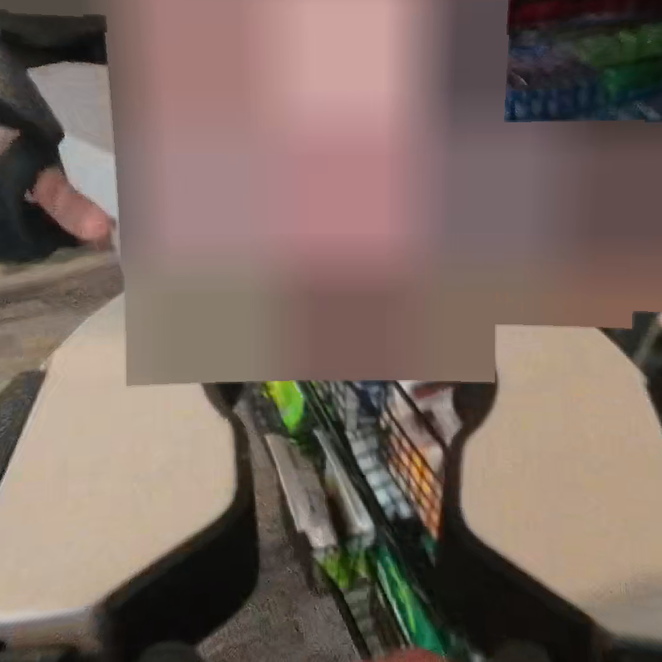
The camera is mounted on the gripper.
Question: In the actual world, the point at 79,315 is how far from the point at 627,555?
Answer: 1.936 m.

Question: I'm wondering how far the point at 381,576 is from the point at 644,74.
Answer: 0.606 m.

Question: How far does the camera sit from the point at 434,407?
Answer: 0.597 m.

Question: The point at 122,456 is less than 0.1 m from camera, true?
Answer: Yes.

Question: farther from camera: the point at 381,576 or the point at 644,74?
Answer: The point at 381,576.

